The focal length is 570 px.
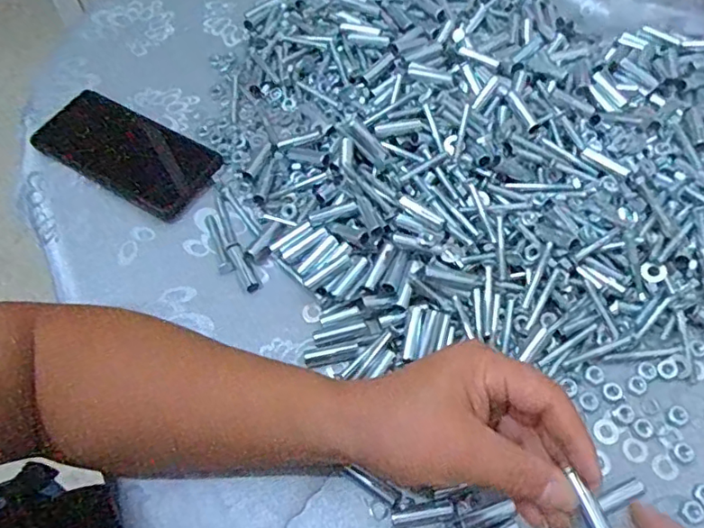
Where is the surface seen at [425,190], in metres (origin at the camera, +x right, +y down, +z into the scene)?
(0.058, -0.058, 0.447)

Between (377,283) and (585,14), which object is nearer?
(377,283)

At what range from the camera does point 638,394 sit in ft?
1.293

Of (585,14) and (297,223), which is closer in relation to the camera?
(297,223)

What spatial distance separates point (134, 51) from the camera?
1.882 ft

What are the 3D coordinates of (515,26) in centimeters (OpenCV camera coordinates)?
(16.3, -23.7, 56.3)

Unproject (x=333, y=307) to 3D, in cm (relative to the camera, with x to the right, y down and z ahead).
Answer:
(-1.4, 3.3, 42.3)

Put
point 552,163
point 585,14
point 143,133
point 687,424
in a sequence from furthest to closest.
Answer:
point 585,14 > point 143,133 > point 552,163 > point 687,424

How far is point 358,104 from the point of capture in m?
0.502

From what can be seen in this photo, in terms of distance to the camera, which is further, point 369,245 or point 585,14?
point 585,14

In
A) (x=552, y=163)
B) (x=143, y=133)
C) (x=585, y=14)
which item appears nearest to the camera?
(x=552, y=163)

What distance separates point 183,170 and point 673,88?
0.444 m

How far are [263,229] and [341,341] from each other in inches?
4.61

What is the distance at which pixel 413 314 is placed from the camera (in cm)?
40.7

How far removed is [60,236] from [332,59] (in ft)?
0.935

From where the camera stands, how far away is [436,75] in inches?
19.64

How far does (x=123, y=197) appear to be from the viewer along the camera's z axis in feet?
1.605

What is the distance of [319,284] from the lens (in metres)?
0.425

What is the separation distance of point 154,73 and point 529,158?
1.201 ft

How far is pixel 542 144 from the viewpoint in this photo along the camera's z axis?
1.506ft

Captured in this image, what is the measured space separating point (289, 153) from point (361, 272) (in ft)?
0.423

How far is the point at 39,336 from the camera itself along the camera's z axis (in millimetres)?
335

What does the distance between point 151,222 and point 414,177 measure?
0.221m
